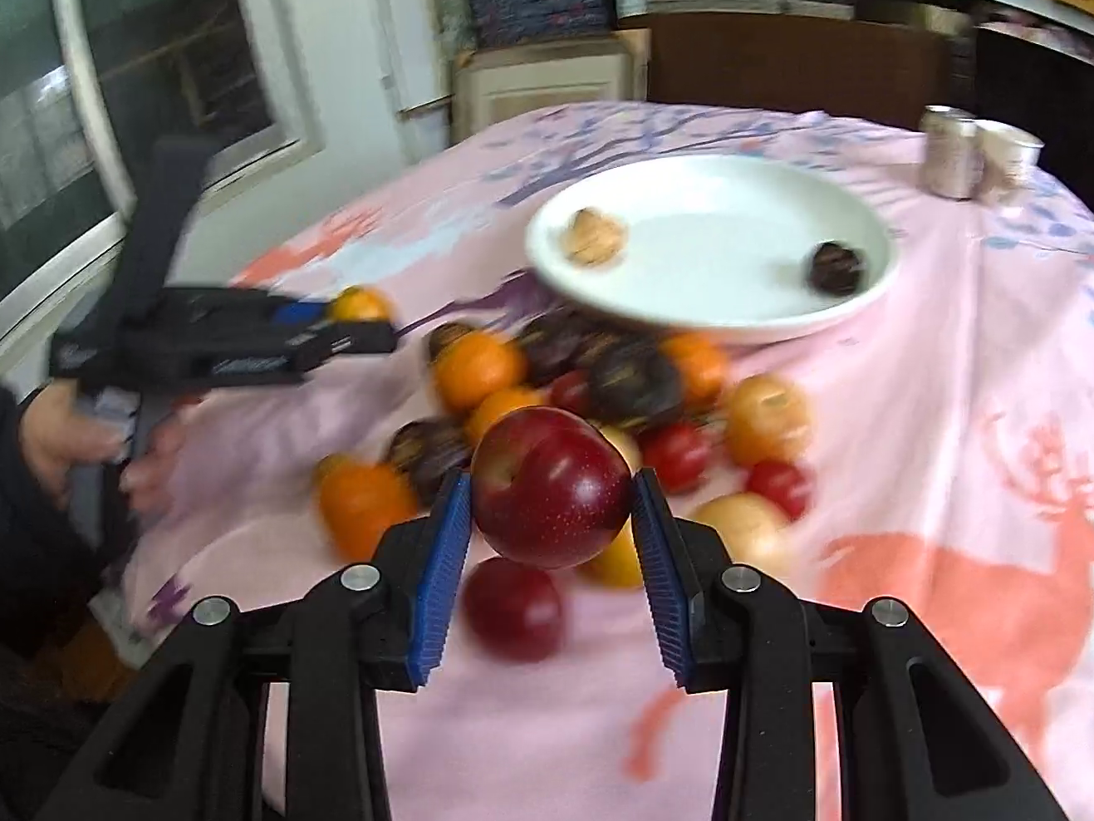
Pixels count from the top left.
1. First claim: the orange located at (478, 366) is not nearer the camera than the red apple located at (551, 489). Second claim: the red apple is not nearer the camera than the orange located at (478, 366). Which is mistaken, the first claim or the second claim?
the second claim
2. Pulled directly away from the camera, would the red apple lead the way ahead of the orange located at (478, 366)?
no
